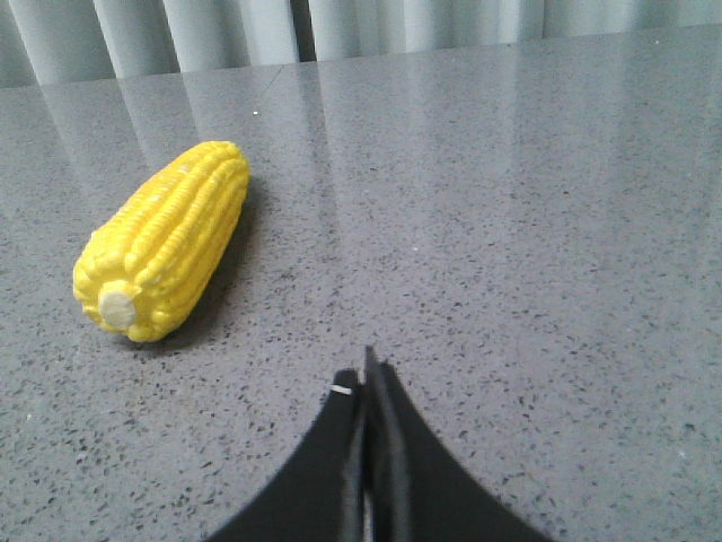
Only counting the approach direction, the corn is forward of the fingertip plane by 117 mm.
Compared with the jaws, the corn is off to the left.
